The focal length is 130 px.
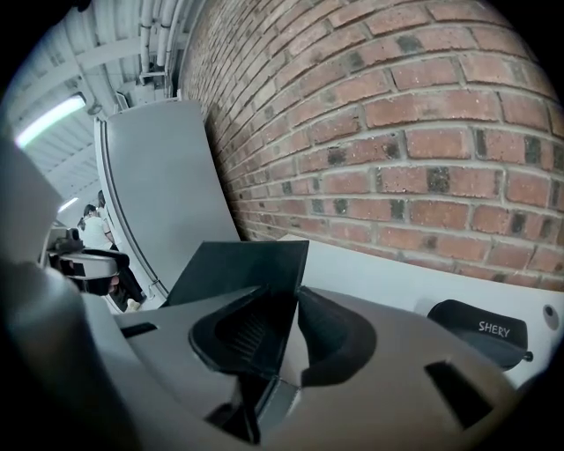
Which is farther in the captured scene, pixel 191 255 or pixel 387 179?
pixel 191 255

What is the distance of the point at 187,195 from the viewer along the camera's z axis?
55.2 cm

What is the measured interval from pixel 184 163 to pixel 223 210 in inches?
12.30

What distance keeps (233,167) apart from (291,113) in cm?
43.4

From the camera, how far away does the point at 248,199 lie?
64.1 cm

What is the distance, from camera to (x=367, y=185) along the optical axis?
23.4 centimetres

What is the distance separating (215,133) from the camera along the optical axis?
0.634m

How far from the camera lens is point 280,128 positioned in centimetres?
32.4

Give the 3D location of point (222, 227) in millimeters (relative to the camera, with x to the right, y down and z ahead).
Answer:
(-337, 35, 689)

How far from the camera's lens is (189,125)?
0.495 m

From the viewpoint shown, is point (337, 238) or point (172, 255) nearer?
point (337, 238)

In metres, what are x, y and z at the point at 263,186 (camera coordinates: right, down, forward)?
(-0.077, -0.134, 0.496)

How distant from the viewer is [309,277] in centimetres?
27.6

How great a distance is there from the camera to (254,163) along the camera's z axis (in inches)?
18.91

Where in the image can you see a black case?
[480, 335]

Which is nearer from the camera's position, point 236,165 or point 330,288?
point 330,288

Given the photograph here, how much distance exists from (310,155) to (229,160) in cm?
50.1

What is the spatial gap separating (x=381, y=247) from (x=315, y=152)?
10.47 inches
